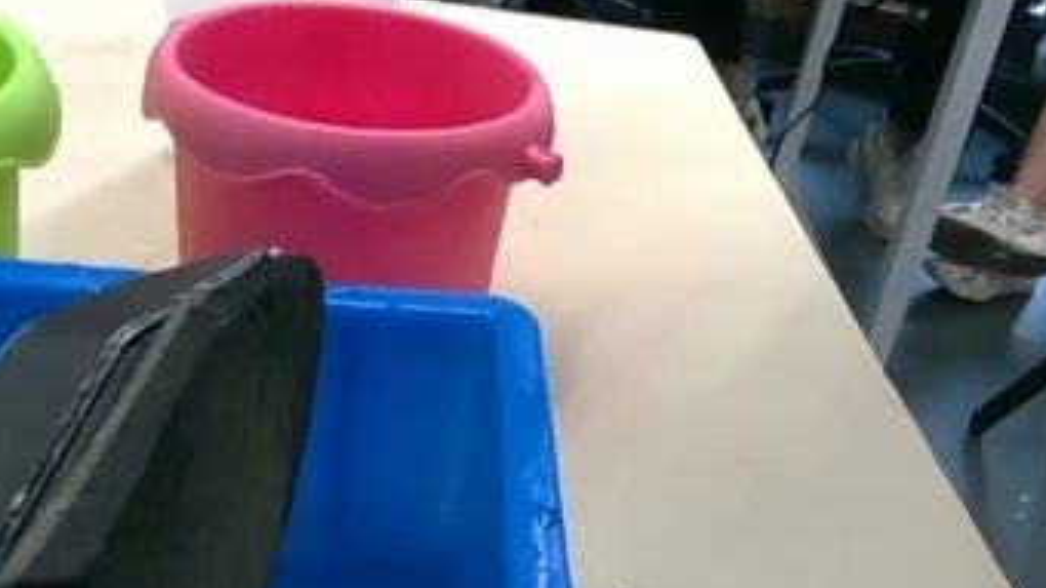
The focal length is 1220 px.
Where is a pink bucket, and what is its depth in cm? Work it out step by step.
Location: (349, 136)
Endpoints: (145, 112), (559, 171)
Size in the image = √((559 − 145)² + (171 − 112)²) = 418 px
True size ≈ 11.9 cm
Distance = focal length × true size / size in the image = 1220 × 11.9 / 418 = 34.7 cm
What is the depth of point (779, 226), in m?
0.554
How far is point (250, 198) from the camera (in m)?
0.344
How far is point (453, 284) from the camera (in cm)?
35.9
